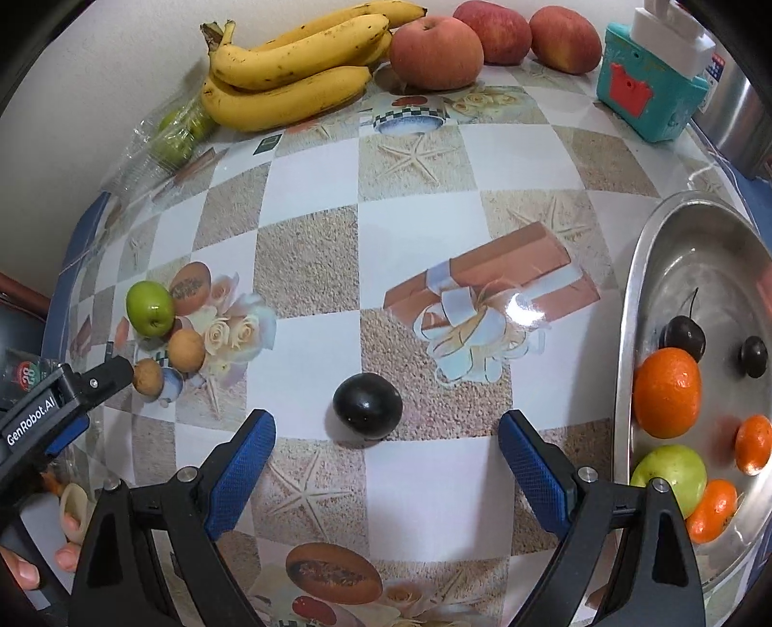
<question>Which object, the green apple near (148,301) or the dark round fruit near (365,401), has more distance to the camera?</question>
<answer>green apple</answer>
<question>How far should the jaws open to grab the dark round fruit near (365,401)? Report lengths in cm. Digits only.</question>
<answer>2.7</answer>
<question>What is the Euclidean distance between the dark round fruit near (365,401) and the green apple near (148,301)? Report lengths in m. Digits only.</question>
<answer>0.157</answer>
